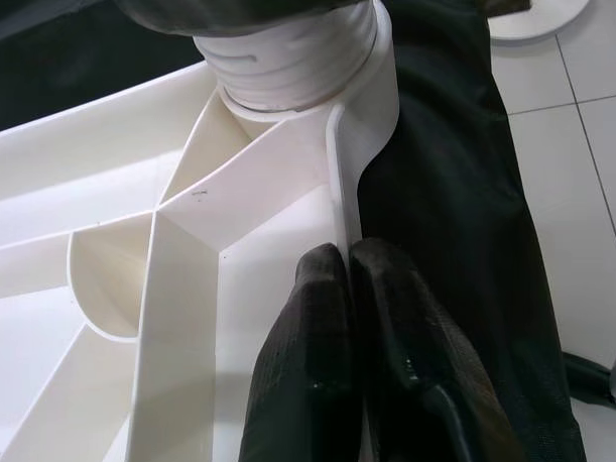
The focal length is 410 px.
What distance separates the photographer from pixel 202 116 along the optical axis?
137 mm

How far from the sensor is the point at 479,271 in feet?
0.357

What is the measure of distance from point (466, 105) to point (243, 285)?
0.094m

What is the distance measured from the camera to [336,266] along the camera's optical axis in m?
0.082

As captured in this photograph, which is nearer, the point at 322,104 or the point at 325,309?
the point at 325,309

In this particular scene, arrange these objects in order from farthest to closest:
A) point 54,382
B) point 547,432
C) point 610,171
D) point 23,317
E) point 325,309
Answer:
point 610,171 > point 23,317 > point 54,382 > point 547,432 > point 325,309

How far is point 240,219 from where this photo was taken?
139 mm

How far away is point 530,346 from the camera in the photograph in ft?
0.325

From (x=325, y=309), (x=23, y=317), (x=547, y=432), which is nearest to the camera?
(x=325, y=309)

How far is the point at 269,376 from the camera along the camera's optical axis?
6.4 centimetres

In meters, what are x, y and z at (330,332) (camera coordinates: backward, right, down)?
(-0.062, 0.003, 0.016)

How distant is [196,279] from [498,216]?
0.311ft

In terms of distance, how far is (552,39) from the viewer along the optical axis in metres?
0.894

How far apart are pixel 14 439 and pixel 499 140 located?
17.1 centimetres

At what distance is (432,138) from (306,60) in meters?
0.053

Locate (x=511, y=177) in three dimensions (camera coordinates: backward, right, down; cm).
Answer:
(-12.0, 6.1, -1.6)

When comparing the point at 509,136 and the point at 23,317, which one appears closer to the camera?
the point at 509,136

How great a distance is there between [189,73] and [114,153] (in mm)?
62

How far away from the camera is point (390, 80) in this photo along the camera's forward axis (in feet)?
0.405

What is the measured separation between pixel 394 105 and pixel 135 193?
11.7 cm

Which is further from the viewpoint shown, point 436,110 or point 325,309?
point 436,110

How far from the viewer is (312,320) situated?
0.064 m

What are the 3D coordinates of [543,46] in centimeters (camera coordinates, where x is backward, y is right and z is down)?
(-88.9, 52.5, -41.0)
